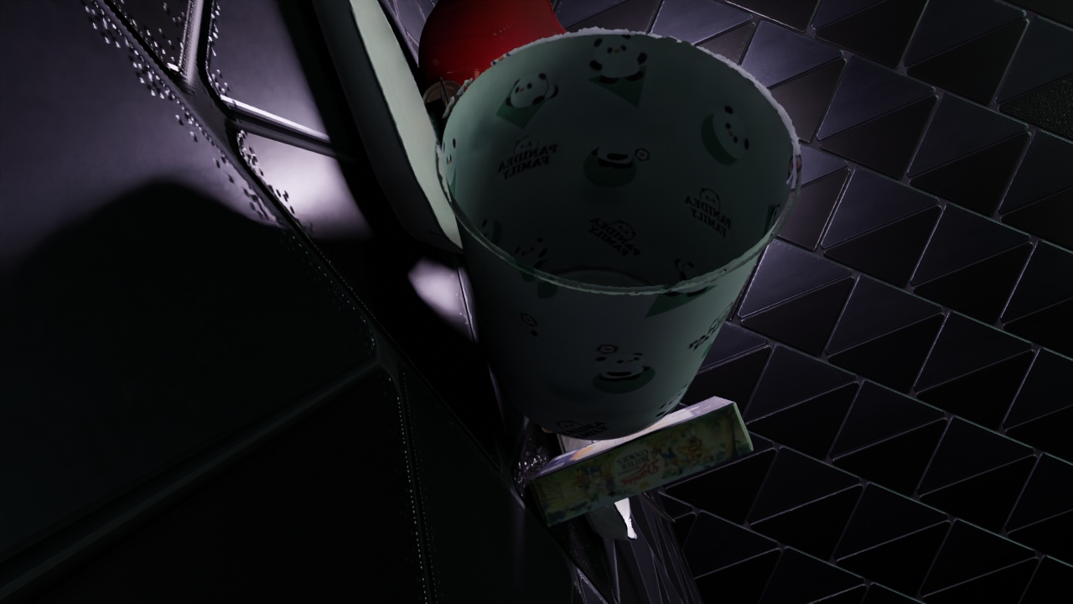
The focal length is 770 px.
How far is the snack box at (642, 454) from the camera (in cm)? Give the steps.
Endpoints: (537, 499), (744, 421)
Actual size ~ 20.1 cm
Size in the image = sqrt((744 - 537)**2 + (499 - 421)**2) = 221 px
Depth = focal length * actual size / size in the image = 770 * 20.1 / 221 = 70.0 cm
